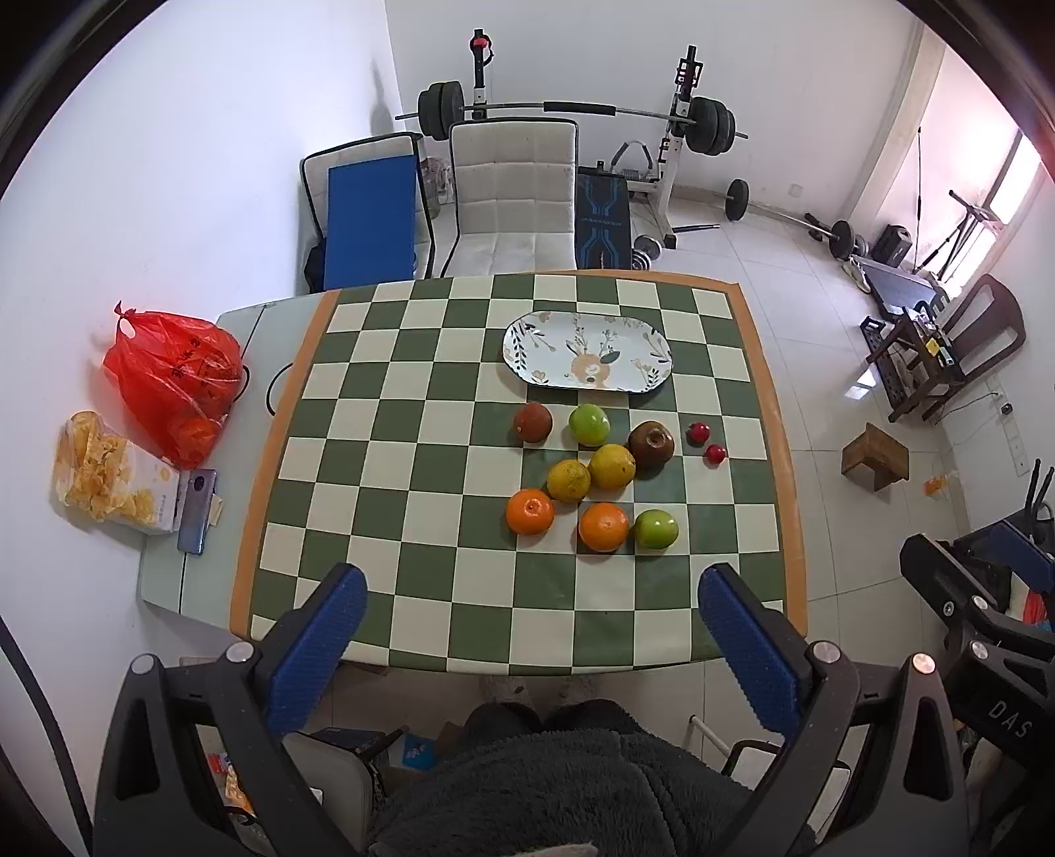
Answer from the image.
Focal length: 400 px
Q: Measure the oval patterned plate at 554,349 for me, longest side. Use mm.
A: Best guess, 276 mm.
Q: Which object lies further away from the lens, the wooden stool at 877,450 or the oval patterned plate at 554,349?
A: The wooden stool, by depth.
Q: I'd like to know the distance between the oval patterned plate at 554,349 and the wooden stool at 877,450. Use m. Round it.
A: Straight line: 1.47 m.
